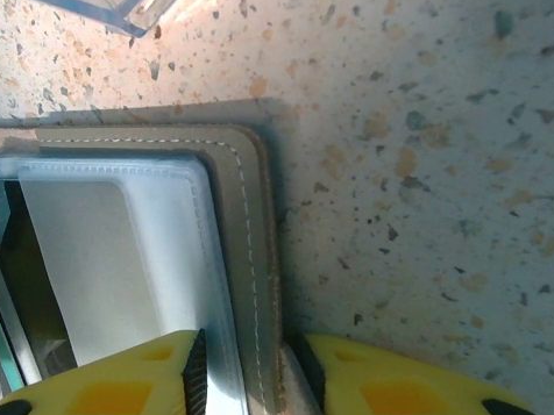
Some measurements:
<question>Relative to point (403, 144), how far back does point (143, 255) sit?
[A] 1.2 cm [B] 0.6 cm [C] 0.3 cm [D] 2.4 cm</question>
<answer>[D]</answer>
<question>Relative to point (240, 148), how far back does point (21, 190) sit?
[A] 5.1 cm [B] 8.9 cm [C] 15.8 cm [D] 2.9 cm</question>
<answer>[D]</answer>
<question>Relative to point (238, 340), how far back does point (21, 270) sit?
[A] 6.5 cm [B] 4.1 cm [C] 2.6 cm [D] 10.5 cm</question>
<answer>[C]</answer>
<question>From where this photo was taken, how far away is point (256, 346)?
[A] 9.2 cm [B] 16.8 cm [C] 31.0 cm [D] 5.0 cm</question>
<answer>[A]</answer>
